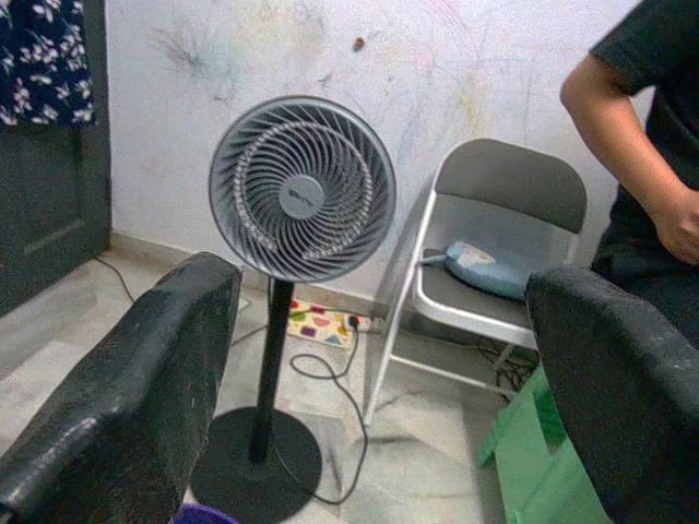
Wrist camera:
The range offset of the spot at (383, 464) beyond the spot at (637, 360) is 96.0 centimeters.
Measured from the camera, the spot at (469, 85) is 120.0 centimeters away.
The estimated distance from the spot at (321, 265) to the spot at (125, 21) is 108.8 centimeters.
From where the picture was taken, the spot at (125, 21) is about 125.1 centimeters away.
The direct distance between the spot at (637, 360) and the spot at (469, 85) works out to 126.7 centimeters.
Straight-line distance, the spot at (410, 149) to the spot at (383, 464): 84.3 centimeters.
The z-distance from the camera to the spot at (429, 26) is 115.5 centimeters.
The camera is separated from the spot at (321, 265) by 64.6 centimeters.
